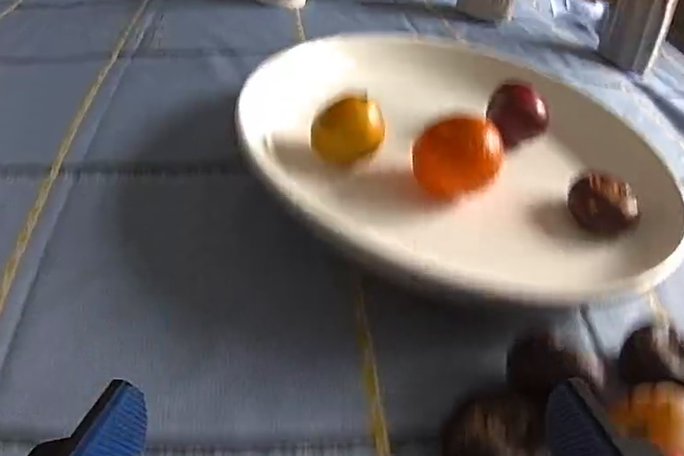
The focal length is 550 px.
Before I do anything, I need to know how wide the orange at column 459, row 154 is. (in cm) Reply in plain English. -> To grasp the orange at column 459, row 154, the gripper must open about 4.8 centimetres.
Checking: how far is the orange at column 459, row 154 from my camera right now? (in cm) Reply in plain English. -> Seen from the camera, the orange at column 459, row 154 lies at a depth of 25.5 centimetres.
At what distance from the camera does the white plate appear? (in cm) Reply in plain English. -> The distance from the camera to the white plate is 25.8 centimetres.
